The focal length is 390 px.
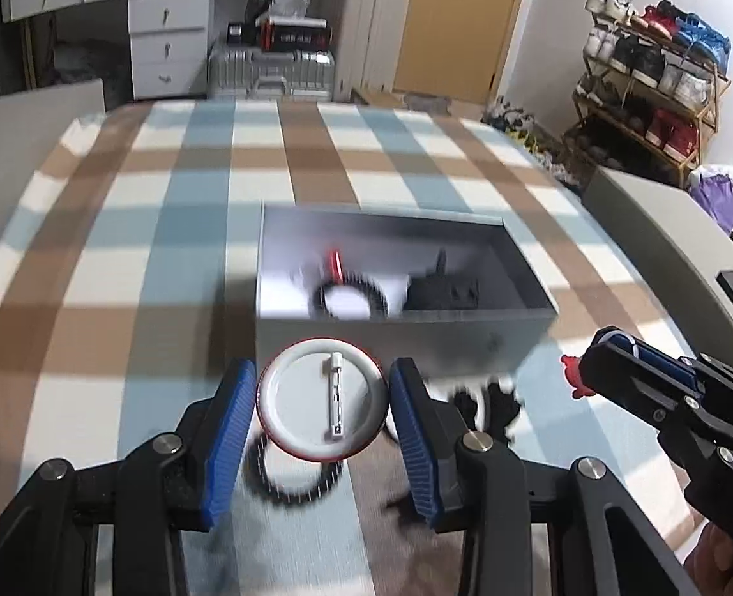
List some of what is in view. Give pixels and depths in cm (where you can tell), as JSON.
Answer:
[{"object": "black coil hair tie", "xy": [293, 480]}, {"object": "checked tablecloth", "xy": [116, 245], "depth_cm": 27.5}, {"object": "round white badge", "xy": [320, 398], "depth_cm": 11.9}]

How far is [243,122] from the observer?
0.474 metres

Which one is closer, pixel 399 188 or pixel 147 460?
pixel 147 460

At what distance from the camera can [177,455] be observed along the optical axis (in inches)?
2.80

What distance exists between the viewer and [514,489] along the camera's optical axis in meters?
0.067

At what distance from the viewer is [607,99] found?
1271 millimetres

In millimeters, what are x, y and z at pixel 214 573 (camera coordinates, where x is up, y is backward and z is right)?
(-134, -144, -68)

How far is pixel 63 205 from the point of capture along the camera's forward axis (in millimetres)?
295

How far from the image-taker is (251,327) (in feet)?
0.828

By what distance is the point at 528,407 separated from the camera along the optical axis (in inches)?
9.88

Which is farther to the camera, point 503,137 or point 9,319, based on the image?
point 503,137

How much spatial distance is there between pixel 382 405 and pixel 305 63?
141.9cm

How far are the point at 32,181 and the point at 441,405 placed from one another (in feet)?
1.464

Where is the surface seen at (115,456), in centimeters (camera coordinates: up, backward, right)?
(-8.9, -16.9, -13.3)

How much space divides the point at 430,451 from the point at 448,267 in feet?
0.800

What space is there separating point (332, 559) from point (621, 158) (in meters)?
1.737

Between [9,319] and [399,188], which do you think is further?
[399,188]

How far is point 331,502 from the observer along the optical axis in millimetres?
186
